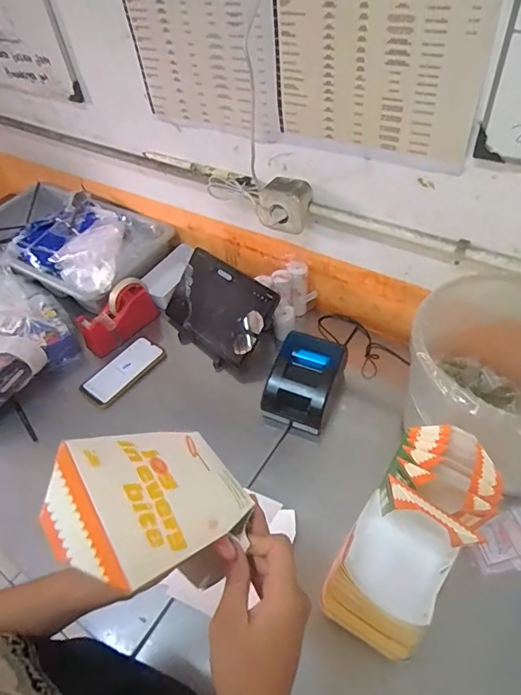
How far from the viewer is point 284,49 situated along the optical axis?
2.080ft

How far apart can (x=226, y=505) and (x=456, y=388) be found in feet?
1.048

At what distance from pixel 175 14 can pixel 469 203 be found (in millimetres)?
530

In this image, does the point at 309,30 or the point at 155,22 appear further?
the point at 155,22

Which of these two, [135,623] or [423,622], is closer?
[423,622]

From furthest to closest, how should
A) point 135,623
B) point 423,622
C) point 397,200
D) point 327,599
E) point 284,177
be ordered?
point 284,177 → point 397,200 → point 135,623 → point 327,599 → point 423,622

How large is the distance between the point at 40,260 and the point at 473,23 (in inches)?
37.17

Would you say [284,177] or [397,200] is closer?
[397,200]

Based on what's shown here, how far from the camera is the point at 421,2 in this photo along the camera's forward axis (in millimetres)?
508

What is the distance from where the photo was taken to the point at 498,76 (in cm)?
51.7

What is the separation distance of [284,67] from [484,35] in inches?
10.62

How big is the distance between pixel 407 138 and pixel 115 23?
641mm

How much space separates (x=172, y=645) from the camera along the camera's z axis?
24.23 inches

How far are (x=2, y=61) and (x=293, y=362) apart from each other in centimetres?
96.3

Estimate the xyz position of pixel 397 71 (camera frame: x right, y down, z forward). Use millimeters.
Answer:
(175, -351, 572)

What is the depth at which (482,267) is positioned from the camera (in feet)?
2.224

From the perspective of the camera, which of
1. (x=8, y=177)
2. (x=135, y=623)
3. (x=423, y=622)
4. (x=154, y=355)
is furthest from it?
(x=8, y=177)

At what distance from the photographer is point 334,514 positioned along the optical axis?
0.848 m

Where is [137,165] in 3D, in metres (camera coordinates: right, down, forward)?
(-0.277, -0.410, 1.013)

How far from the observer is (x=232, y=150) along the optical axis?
31.99 inches

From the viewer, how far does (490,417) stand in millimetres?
513

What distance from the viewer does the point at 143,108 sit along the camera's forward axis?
907mm

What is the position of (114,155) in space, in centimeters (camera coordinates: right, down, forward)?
(-33.5, -44.1, 103.1)
